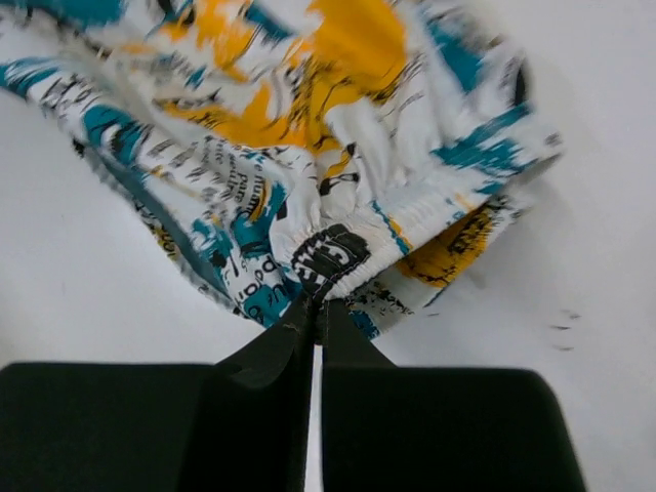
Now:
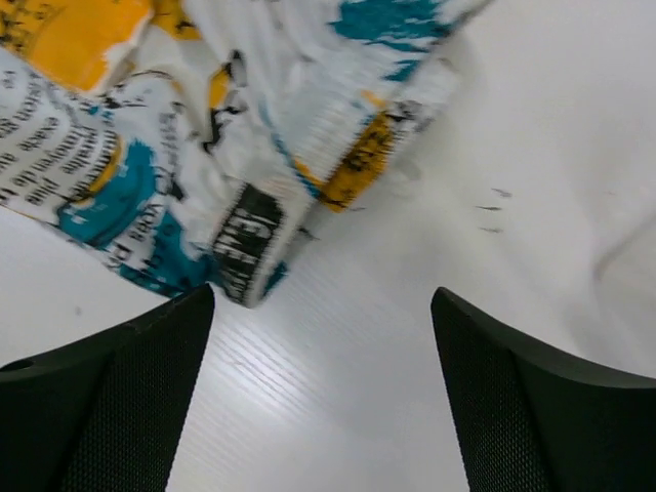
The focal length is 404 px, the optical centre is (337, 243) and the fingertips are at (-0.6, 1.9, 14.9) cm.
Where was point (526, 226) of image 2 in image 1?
[596, 348]
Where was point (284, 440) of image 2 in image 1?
out of view
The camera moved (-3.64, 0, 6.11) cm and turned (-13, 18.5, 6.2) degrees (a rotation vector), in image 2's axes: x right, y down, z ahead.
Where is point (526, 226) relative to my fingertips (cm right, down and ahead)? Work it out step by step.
In image 1: (596, 348)
Lens distortion: small
With the camera's turn undone = (596, 348) rotated by (13, -18.5, -6.2) degrees = (439, 229)
Parallax in x = 439 − 526 = -87 px
Pixels from centre = 439 − 337 = 102 px
Depth = (focal length × move right − pixels from centre × move ahead) / parallax = (404 × (-3.64) − 102 × 6.11) / (-87) = (-1470.56 − 623.22) / (-87) = -2093.78 / (-87) = 24.1 cm
Right of the camera = (x − centre x) × depth / focal length = (526 − 337) × 24.1 / 404 = 11.3 cm
Down from the camera = (y − centre y) × depth / focal length = (226 − 243) × 24.1 / 404 = -1.0 cm
From the fingertips = (right, down, depth) − fingertips = (11.3, -1.0, 24.1) − (-0.6, 1.9, 14.9) = (11.9, -2.9, 9.2) cm
Between the fingers? no
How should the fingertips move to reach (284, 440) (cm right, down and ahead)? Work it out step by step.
In image 1: out of view, so can't triangulate
Estimated depth ≈ 26.3 cm
Right of the camera ≈ -3.5 cm
Down from the camera ≈ 13.0 cm
From the fingertips = (right, down, depth) − fingertips = (-3.5, 13.0, 26.3) − (-0.6, 1.9, 14.9) = (-2.9, 11.1, 11.4) cm
Between the fingers? no
